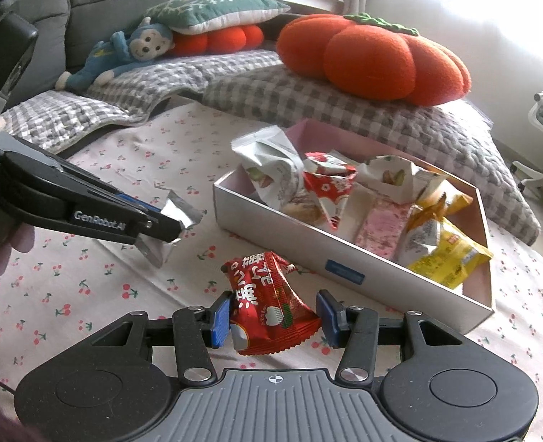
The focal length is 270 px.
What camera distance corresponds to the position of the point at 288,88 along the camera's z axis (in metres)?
0.40

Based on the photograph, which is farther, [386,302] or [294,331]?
[386,302]

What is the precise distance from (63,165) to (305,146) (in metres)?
0.29

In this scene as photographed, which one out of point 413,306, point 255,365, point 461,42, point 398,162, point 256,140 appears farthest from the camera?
point 461,42

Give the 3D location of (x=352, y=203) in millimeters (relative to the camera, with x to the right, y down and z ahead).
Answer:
(75, -16, 240)

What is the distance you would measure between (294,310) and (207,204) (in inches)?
7.19

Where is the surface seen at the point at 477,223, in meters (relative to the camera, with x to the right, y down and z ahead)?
(0.226, 0.000, 0.230)

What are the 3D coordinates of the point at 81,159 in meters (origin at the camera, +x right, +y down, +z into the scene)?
(-0.289, -0.096, 0.325)

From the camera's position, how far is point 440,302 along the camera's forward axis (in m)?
0.16

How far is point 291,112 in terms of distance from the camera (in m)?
0.40

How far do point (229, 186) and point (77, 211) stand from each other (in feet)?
0.52

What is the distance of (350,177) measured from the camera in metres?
0.20

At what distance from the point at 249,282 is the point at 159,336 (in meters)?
0.06

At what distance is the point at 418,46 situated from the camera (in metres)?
0.30

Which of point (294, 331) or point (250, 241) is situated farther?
point (250, 241)

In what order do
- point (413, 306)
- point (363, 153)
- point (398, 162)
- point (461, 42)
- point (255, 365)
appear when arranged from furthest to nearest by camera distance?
1. point (461, 42)
2. point (363, 153)
3. point (398, 162)
4. point (413, 306)
5. point (255, 365)

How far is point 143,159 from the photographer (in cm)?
33.3

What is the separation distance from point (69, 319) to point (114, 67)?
0.62 m

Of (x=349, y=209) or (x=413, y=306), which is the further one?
(x=349, y=209)

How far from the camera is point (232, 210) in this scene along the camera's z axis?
0.727 feet

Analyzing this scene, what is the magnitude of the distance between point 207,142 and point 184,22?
378 millimetres

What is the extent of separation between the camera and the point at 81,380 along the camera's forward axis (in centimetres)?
4.3

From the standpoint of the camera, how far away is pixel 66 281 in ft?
0.61
